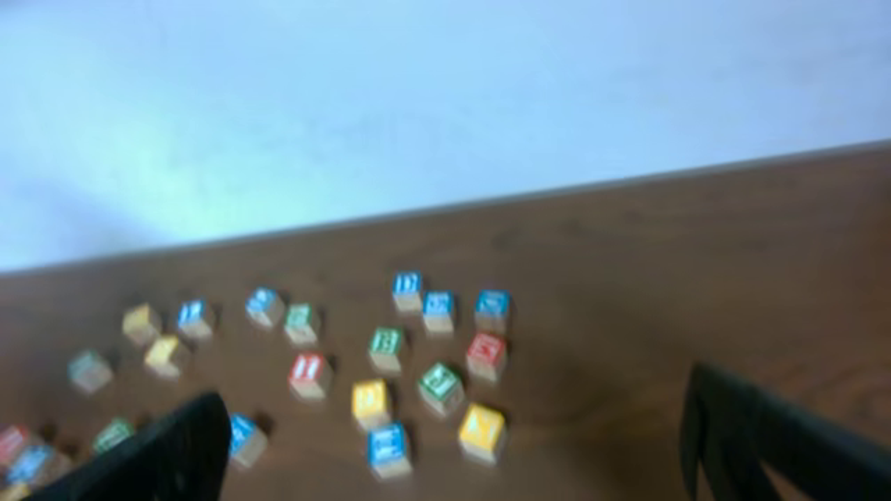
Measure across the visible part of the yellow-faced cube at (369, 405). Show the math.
Actual span ≈ 3.5 cm
Edge pixels: (352, 408), (389, 402)
Span in pixels = √((389 − 352)² + (408 − 402)²) = 37 px
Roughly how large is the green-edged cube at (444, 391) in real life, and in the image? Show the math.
Actual span ≈ 4.2 cm
Edge pixels: (428, 372), (456, 406)
Span in pixels = √((456 − 428)² + (406 − 372)²) = 44 px
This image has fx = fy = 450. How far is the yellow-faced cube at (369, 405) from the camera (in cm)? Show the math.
Distance from the camera = focal length × actual span ÷ span in pixels = 450 × 3.5 ÷ 37 = 42.6 cm
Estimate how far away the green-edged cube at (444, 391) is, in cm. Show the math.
Distance from the camera = focal length × actual span ÷ span in pixels = 450 × 4.2 ÷ 44 = 43.0 cm
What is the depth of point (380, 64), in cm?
52.6
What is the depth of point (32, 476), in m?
0.43
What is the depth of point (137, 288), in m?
0.66
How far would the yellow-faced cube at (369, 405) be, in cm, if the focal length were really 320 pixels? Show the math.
Distance from the camera = focal length × actual span ÷ span in pixels = 320 × 3.5 ÷ 37 = 30.3 cm
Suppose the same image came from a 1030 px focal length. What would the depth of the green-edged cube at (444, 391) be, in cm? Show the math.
Distance from the camera = focal length × actual span ÷ span in pixels = 1030 × 4.2 ÷ 44 = 98.3 cm
